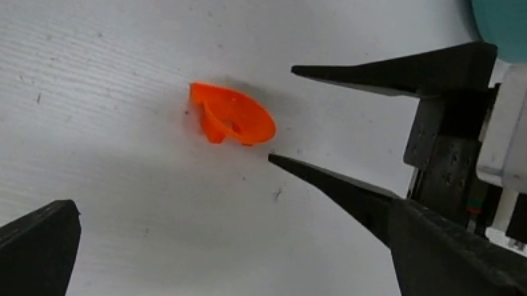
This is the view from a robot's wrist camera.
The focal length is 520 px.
(1) If this photo were rotated 90 degrees clockwise, would the teal dish at 520,14 end up nearer the top or bottom?
Solution: bottom
(2) Which side should I shove the teal dish at 520,14 from, left or right, so it slides out of the frame across the more distant side edge?
Solution: right
